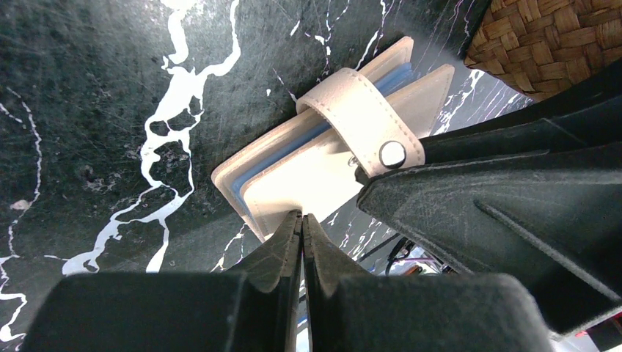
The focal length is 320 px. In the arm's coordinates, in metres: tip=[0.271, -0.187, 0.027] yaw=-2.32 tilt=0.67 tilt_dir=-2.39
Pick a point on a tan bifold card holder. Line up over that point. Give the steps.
Tan bifold card holder: pixel (364, 115)
Going straight down, the gripper lands at: (279, 192)
Offset right in the image ≈ 0.023 m
Offset up in the image ≈ 0.056 m
Image right, in the arm's axes = (cos(yaw), sin(yaw)) = (cos(-2.32), sin(-2.32)) = (-0.681, -0.732)
Image up, in the arm's axes = (-sin(yaw), cos(yaw)) = (0.732, -0.681)
Move = offset right × image right + offset up × image up = 0.023 × (-0.681, -0.732) + 0.056 × (0.732, -0.681) = (0.025, -0.055) m
Goal = tip + move = (0.271, -0.187) + (0.025, -0.055) = (0.296, -0.242) m
Length of the move = √(0.025² + (-0.055)²) = 0.060 m
Lined up before the move (within 0.02 m)? 0.060 ≥ 0.02, so no
